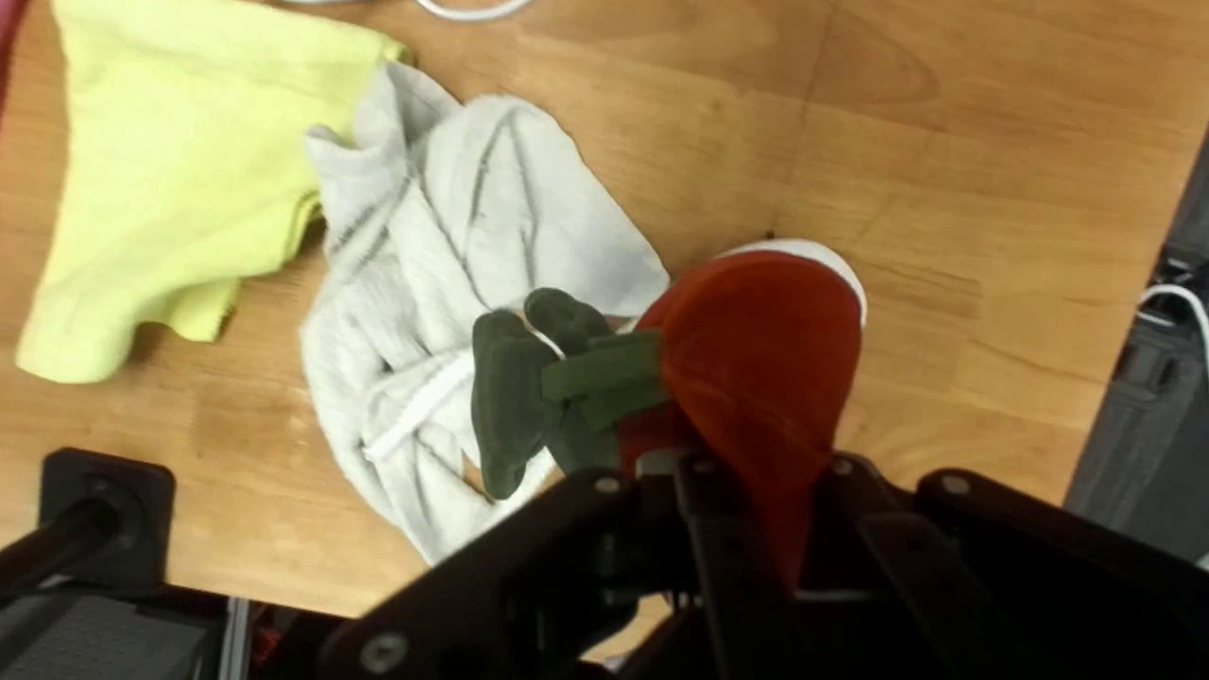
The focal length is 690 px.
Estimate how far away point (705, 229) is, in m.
0.408
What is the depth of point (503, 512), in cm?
43.1
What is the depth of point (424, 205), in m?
0.366
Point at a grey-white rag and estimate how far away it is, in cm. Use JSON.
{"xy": [444, 264], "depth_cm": 37.6}
